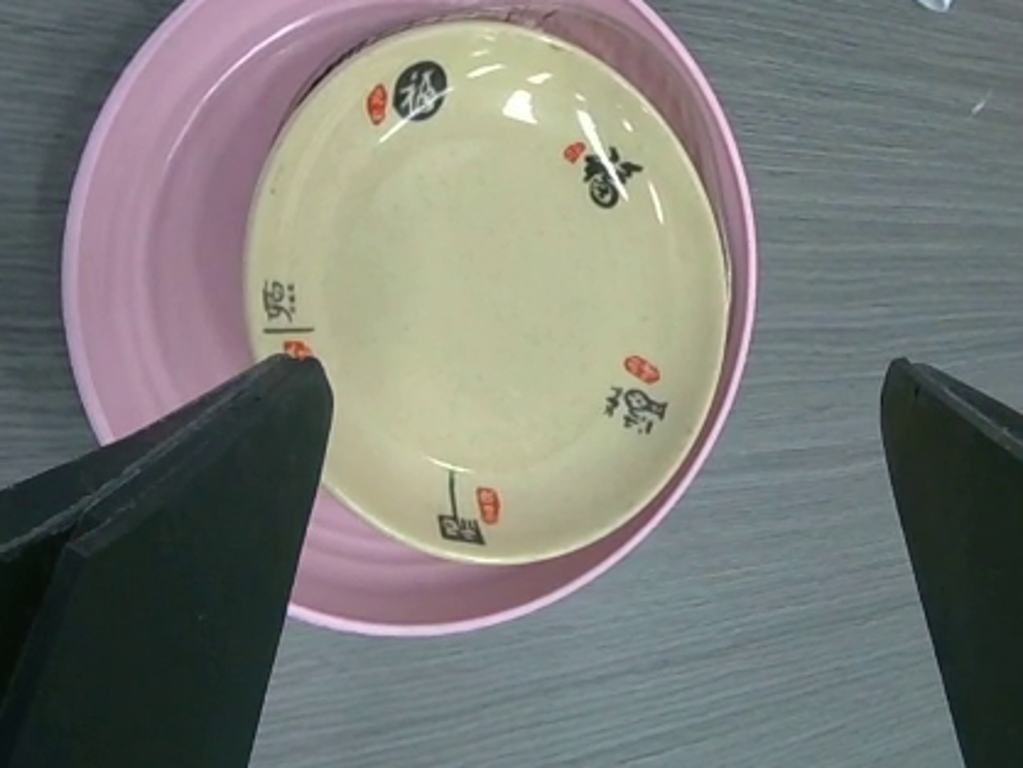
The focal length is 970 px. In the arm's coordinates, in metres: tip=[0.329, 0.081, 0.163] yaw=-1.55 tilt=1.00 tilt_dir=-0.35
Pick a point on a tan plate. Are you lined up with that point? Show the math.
Tan plate: pixel (486, 234)
Spot straight below the gripper: (369, 337)
Error right in the image ~ 0.037 m
Error up in the image ~ 0.029 m
Image right, in the arm's axes = (cos(yaw), sin(yaw)) = (cos(-1.55), sin(-1.55)) = (0.021, -1.000)
Image up, in the arm's axes = (-sin(yaw), cos(yaw)) = (1.000, 0.021)
Move = error right * image right + error up * image up = 0.037 * (0.021, -1.000) + 0.029 * (1.000, 0.021) = (0.030, -0.036) m
Target = tip + move = (0.329, 0.081) + (0.030, -0.036) = (0.359, 0.045) m
Distance to move = sqrt(0.030**2 + (-0.036)**2) = 0.047 m
Lined up (within 0.02 m)? 0.047 >= 0.02, so no
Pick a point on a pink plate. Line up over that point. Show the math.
Pink plate: pixel (187, 128)
Spot straight below the gripper: (369, 337)
Error right in the image ~ -0.046 m
Error up in the image ~ 0.054 m
Image right, in the arm's axes = (cos(yaw), sin(yaw)) = (cos(-1.55), sin(-1.55)) = (0.021, -1.000)
Image up, in the arm's axes = (-sin(yaw), cos(yaw)) = (1.000, 0.021)
Move = error right * image right + error up * image up = -0.046 * (0.021, -1.000) + 0.054 * (1.000, 0.021) = (0.053, 0.047) m
Target = tip + move = (0.329, 0.081) + (0.053, 0.047) = (0.382, 0.128) m
Distance to move = sqrt(0.053**2 + 0.047**2) = 0.071 m
Lined up to begin with (within 0.02 m)? 0.071 >= 0.02, so no
